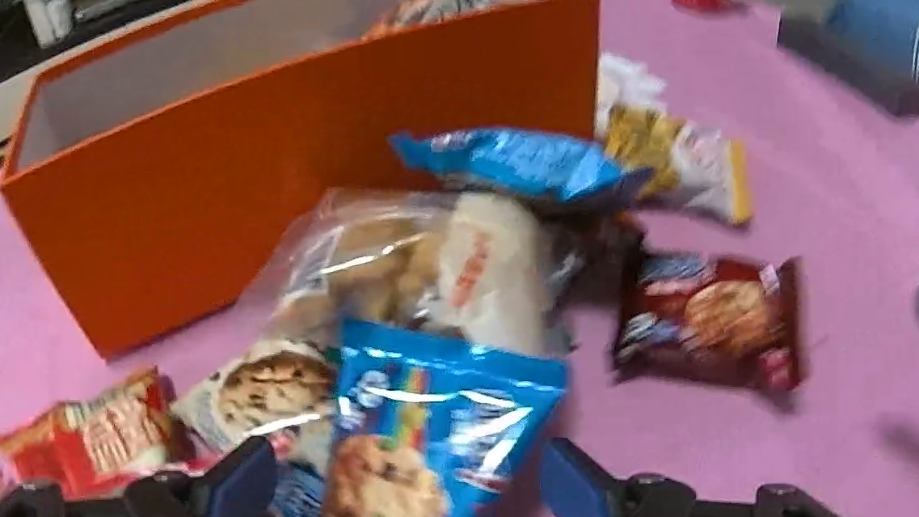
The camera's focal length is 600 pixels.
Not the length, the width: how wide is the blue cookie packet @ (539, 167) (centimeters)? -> 2.4
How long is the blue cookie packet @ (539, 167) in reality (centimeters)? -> 9.5
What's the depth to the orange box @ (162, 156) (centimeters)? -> 21.7
